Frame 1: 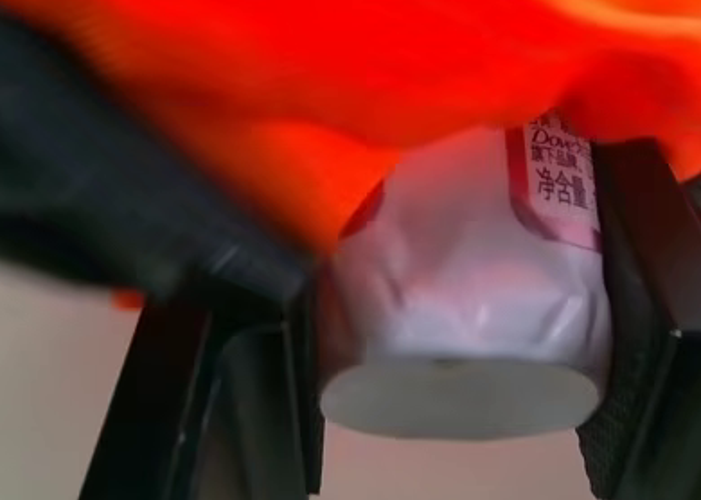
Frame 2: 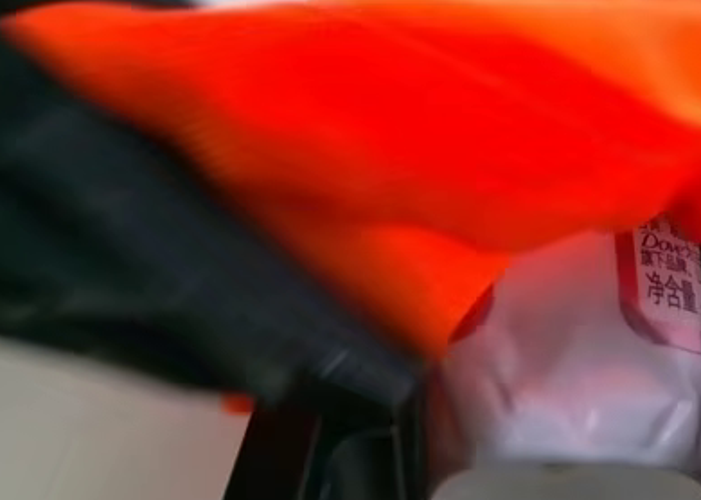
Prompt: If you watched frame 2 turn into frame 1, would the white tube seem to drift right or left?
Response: left

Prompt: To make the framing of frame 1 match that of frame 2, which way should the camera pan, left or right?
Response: left

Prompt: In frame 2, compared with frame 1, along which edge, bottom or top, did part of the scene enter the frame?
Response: top

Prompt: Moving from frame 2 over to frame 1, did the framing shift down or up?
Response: down

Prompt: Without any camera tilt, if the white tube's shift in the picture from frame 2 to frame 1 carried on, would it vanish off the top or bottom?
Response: top

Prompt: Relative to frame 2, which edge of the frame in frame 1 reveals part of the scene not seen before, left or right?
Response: right

